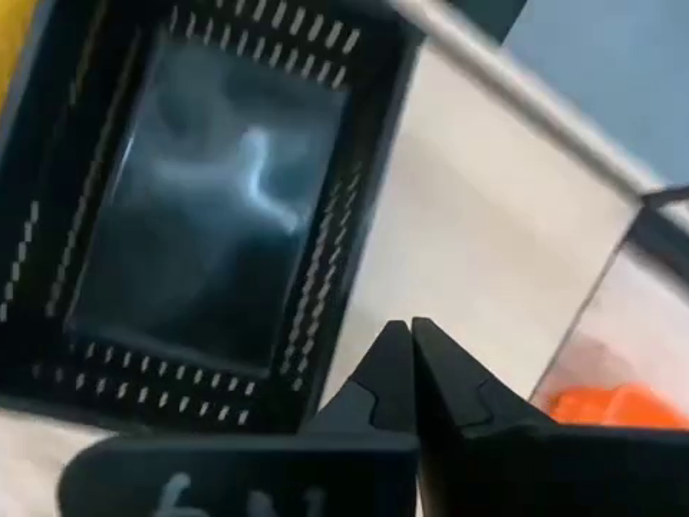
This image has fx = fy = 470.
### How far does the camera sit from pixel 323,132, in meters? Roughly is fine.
0.23 m

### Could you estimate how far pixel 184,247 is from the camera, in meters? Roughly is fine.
0.22 m

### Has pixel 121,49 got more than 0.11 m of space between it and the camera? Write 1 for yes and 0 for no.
1

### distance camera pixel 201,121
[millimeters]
223 mm

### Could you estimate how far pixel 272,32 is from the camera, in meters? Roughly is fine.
0.22 m

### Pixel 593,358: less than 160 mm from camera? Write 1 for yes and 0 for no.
0

